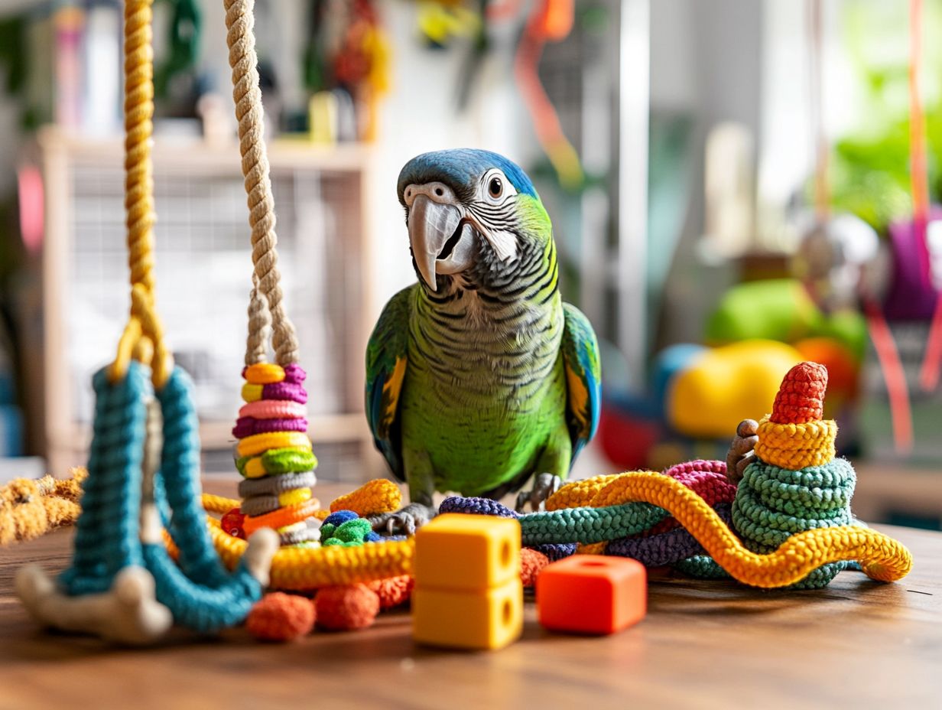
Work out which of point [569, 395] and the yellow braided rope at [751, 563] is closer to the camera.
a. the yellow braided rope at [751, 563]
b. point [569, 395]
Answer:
a
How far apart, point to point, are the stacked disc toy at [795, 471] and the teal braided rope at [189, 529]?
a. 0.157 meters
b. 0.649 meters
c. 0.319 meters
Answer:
c
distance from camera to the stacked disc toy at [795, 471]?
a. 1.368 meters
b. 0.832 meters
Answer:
b
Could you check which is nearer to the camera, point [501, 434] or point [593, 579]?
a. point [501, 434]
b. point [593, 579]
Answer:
b
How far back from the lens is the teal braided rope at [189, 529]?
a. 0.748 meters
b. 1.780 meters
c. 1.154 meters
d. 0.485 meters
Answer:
a
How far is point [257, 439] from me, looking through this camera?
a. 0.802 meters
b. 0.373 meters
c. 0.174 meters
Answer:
a
